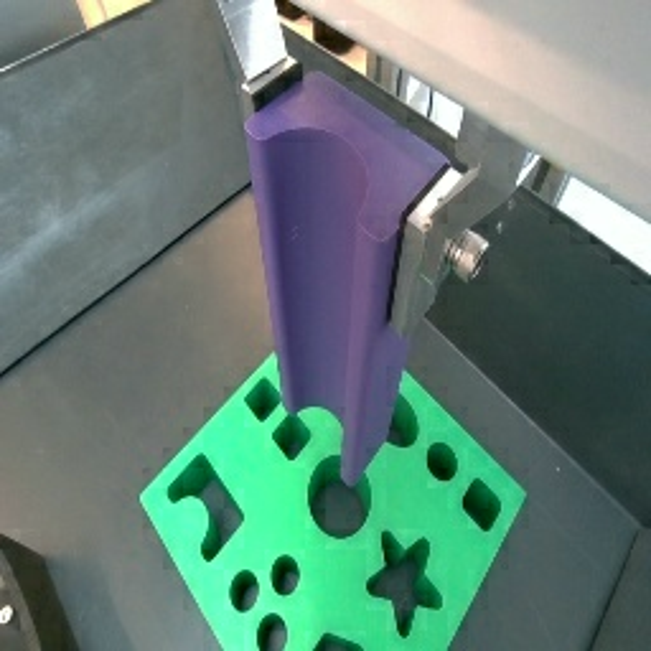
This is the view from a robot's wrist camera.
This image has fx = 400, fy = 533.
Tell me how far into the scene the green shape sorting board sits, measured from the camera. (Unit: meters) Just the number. 0.317
